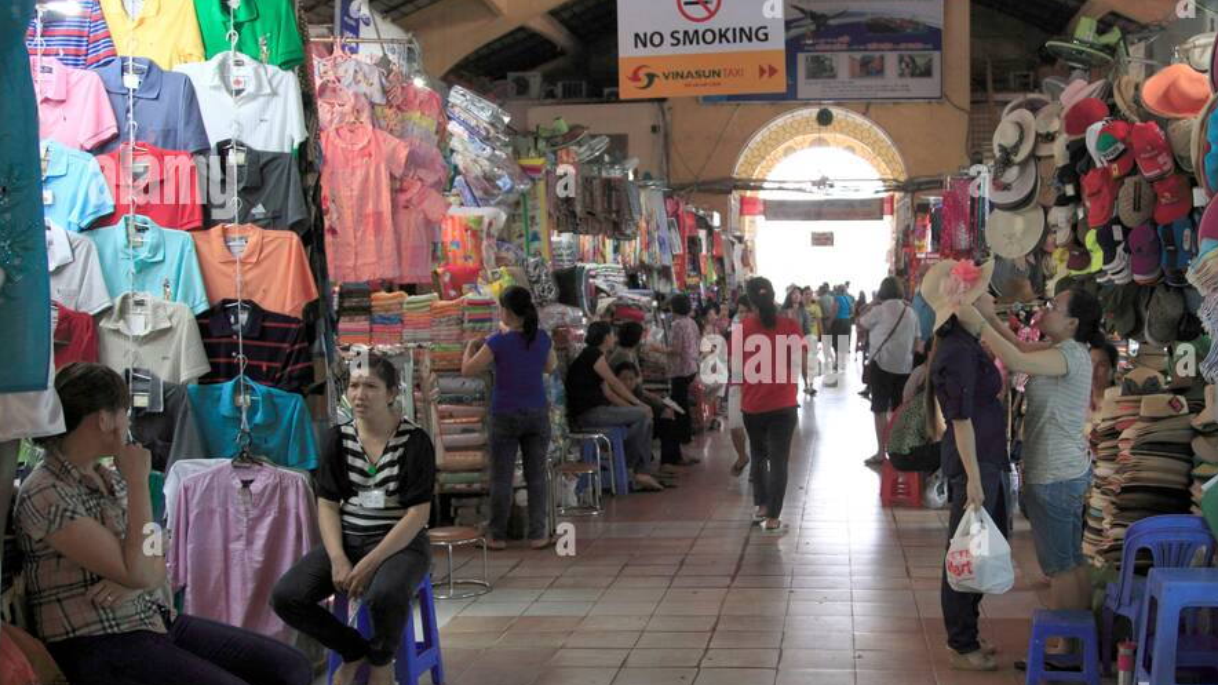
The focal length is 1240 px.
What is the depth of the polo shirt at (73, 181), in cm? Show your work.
Edge pixels: (75, 149), (75, 232)
Real size ≈ 28.6 cm
Size in the image = 232 − 149 = 83 px
Distance = focal length × real size ÷ size in the image = 1240 × 28.6 ÷ 83 = 427.3 cm
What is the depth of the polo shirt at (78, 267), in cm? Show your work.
Edge pixels: (48, 221), (98, 312)
Real size ≈ 35.8 cm
Size in the image = √((98 − 48)² + (312 − 221)²) = 104 px
Distance = focal length × real size ÷ size in the image = 1240 × 35.8 ÷ 104 = 426.8 cm
